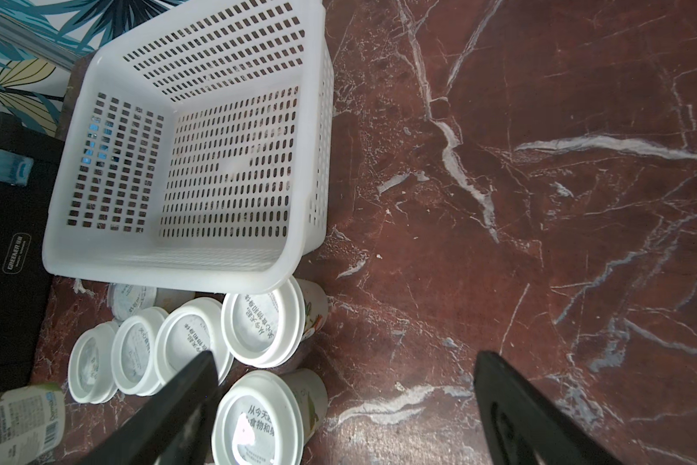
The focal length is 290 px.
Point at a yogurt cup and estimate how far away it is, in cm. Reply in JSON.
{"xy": [265, 322], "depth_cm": 23.3}
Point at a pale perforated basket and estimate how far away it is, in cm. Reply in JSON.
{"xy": [190, 192], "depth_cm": 39.4}
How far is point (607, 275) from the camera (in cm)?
20.3
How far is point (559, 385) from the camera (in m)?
0.20
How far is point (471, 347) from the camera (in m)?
0.23
